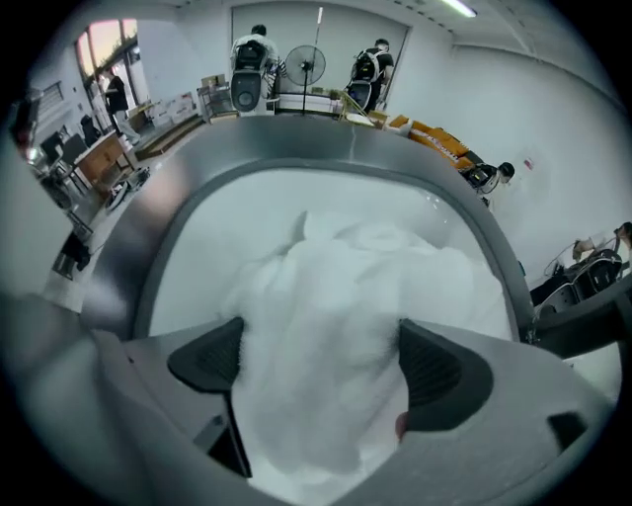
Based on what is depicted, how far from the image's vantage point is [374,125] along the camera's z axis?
95.83 inches

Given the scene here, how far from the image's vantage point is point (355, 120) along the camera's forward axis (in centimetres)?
128.7

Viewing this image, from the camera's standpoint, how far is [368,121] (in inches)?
53.87

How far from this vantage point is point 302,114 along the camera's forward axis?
100.54 inches
